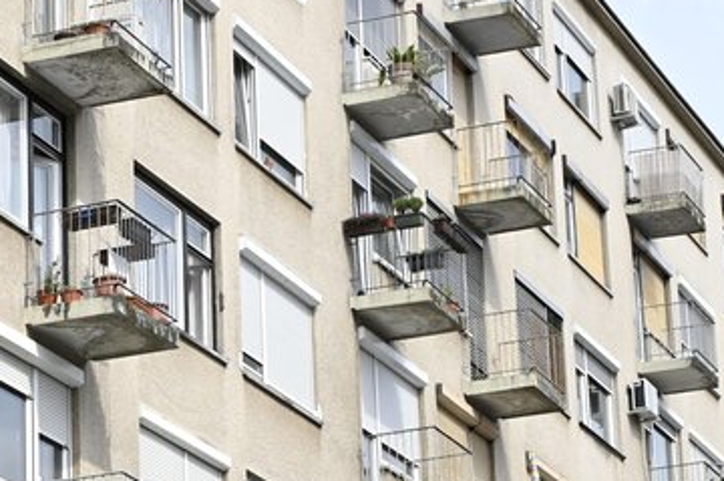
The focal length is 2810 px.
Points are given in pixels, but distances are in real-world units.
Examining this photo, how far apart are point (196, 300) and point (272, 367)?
1.93m

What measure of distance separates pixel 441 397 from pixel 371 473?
340 cm

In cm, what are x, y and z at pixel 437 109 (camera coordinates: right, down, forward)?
(103, -179, 3848)

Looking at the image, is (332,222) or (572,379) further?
(572,379)

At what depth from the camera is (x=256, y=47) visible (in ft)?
116

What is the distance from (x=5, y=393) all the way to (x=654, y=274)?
24.4m

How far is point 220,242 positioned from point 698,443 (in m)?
19.6

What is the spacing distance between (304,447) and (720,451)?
62.8 feet

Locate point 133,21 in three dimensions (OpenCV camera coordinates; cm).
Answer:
(-252, -242, 3106)

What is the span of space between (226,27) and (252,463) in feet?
18.0

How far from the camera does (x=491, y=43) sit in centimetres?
4292

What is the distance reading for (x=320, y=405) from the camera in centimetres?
3519

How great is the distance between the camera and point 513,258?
43.1m

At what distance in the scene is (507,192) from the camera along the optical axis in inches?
1608

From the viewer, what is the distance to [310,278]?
117 ft

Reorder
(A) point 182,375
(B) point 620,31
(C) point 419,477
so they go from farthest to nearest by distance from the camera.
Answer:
1. (B) point 620,31
2. (C) point 419,477
3. (A) point 182,375

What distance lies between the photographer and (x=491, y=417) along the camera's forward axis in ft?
134

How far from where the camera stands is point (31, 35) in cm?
2953

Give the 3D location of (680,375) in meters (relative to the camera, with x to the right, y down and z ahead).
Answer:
(5.47, 2.31, 48.29)

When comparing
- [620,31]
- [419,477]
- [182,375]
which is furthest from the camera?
[620,31]

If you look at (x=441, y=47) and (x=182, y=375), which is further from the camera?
(x=441, y=47)

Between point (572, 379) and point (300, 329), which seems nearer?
point (300, 329)

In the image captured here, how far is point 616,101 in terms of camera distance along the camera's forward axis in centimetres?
5007
